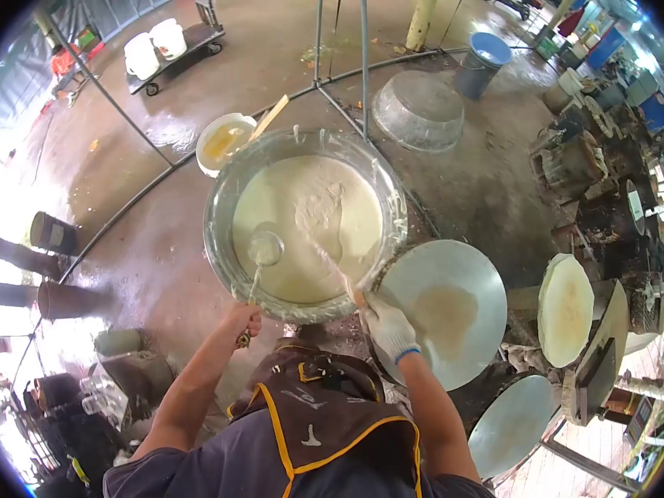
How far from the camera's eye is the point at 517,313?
31.21 inches

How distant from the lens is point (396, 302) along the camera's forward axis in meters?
0.561

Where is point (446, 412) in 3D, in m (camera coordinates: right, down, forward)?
(0.189, 0.272, 0.327)

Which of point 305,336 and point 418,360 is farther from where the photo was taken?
point 305,336

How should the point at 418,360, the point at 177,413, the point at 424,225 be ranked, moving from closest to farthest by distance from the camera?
the point at 177,413 → the point at 418,360 → the point at 424,225

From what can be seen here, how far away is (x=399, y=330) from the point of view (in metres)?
0.438

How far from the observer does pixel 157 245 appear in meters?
1.395

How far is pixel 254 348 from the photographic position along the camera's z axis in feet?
4.135

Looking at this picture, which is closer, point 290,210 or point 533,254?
point 290,210

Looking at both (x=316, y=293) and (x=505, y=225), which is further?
(x=505, y=225)

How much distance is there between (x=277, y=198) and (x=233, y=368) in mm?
1085

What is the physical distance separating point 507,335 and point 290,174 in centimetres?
114.6

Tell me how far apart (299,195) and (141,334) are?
4.814 feet

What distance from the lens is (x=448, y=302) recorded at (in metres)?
0.568

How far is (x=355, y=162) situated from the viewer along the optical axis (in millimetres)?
771

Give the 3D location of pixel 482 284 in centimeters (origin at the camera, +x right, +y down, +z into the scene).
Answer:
(40.1, 9.4, 59.1)

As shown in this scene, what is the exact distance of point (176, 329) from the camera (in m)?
1.325

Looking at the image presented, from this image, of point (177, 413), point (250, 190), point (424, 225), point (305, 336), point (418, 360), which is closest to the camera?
point (177, 413)

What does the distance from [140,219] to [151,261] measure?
1.091ft

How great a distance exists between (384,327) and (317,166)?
0.567m

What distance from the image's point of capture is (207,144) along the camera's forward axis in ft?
2.793

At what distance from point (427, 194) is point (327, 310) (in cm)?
124.0

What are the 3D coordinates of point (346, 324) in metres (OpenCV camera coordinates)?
(0.079, 0.414, 1.353)
